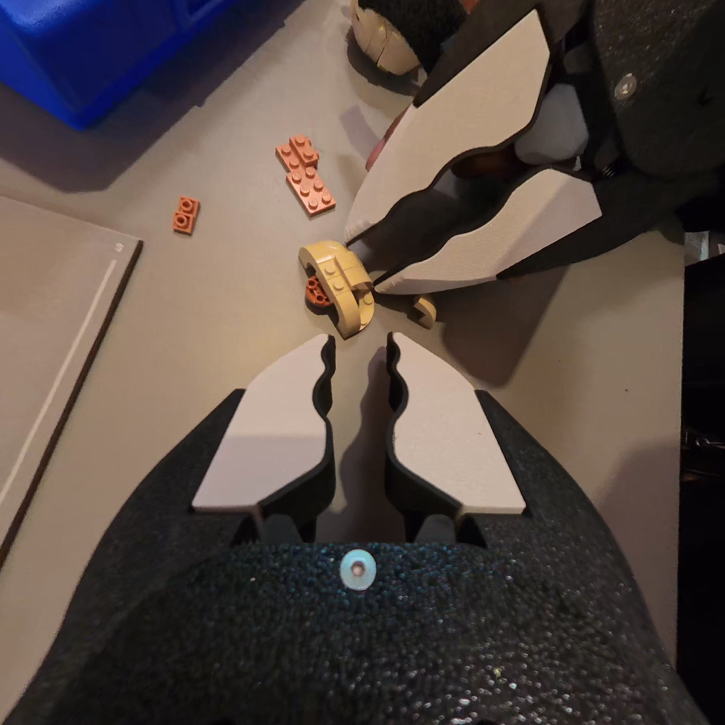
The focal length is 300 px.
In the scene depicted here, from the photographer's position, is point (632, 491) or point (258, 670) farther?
point (632, 491)

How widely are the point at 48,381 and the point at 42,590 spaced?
7.3cm

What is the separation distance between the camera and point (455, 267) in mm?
131

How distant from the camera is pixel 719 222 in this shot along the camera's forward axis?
8.87 inches

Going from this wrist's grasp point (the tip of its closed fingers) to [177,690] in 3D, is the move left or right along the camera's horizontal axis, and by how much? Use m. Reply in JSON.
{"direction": "left", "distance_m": 0.022}

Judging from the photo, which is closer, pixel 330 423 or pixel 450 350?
pixel 330 423

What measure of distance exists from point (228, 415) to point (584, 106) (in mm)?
160

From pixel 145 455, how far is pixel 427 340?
0.14 m

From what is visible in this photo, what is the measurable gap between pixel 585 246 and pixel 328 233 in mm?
115

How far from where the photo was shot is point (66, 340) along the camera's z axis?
11.8cm

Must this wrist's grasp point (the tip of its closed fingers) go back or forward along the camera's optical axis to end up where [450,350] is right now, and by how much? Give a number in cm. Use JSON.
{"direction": "forward", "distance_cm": 2.2}

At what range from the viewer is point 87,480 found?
0.374 ft

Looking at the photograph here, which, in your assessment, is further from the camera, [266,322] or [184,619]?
[266,322]

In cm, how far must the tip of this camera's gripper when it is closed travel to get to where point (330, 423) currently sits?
4.1

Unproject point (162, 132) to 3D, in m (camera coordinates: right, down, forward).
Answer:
(-0.097, -0.111, 0.147)

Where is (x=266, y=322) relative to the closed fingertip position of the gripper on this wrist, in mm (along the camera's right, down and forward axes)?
(-44, -8, 0)

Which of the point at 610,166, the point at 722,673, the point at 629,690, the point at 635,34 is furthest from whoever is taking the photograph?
the point at 722,673

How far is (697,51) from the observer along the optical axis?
0.09 meters

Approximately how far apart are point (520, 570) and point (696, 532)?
226 millimetres

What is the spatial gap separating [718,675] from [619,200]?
0.24m

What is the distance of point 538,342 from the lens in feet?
0.60

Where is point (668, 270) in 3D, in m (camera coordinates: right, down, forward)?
(0.226, -0.068, 0.224)

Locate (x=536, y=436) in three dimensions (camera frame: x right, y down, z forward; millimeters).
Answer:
(96, 41, 169)

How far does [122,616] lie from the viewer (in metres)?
0.05

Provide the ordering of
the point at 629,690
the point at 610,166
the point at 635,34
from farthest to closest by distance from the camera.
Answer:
1. the point at 610,166
2. the point at 635,34
3. the point at 629,690

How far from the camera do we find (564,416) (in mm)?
176

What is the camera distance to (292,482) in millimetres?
66
